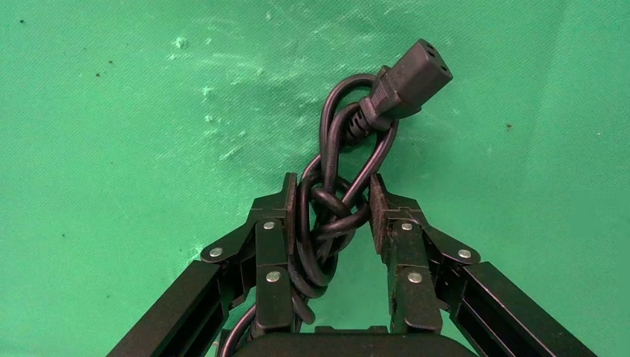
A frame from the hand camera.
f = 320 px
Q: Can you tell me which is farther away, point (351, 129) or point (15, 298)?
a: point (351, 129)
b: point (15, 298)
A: b
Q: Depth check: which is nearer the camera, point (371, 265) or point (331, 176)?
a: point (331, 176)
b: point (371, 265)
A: a
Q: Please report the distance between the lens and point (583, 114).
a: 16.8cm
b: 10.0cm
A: a
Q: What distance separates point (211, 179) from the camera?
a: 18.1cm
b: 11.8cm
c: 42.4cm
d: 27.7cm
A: a
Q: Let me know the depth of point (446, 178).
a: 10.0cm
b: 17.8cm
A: b
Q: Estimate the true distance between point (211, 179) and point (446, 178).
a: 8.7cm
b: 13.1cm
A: b
